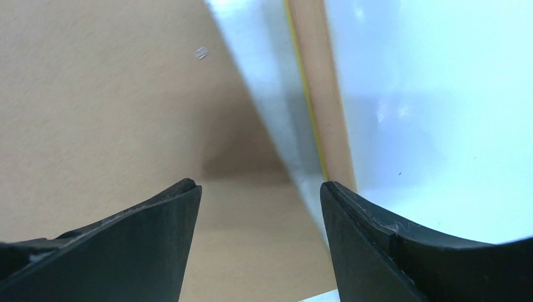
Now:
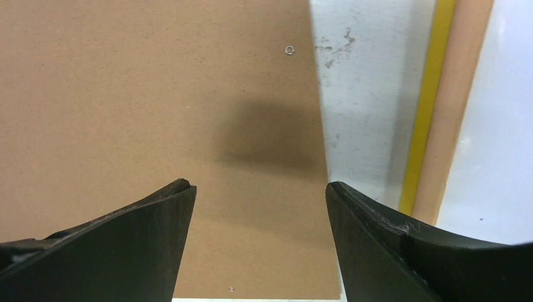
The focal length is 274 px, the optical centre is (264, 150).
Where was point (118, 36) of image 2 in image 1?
out of view
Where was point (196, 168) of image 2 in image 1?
[114, 206]
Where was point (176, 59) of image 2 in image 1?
[47, 102]
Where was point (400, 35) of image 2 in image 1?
[256, 17]
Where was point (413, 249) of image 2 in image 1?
on the gripper
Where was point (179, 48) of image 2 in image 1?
[45, 91]
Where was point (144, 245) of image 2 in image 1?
on the gripper
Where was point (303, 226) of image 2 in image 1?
[242, 231]
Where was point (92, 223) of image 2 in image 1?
on the gripper
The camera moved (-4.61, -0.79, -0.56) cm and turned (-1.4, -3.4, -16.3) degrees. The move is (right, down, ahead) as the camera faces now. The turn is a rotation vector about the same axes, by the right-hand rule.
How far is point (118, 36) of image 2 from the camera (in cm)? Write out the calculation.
Same point in image 1: out of view, so can't triangulate
Estimated depth ~ 15.7 cm
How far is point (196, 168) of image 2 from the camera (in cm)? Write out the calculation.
Same point in image 1: (114, 206)
Lens distortion: small
Without the rotation = (114, 206) rotated by (1.4, 3.4, 16.3) degrees = (126, 157)
Shift in x = 126 - 196 = -70 px
Pixels from centre = 126 - 264 = -138 px
Depth = (focal length * move right - pixels from centre * move ahead) / shift = (274 * (-4.61) - (-138) * (-0.56)) / (-70) = (-1263.14 - 77.28) / (-70) = -1340.42 / (-70) = 19.1 cm
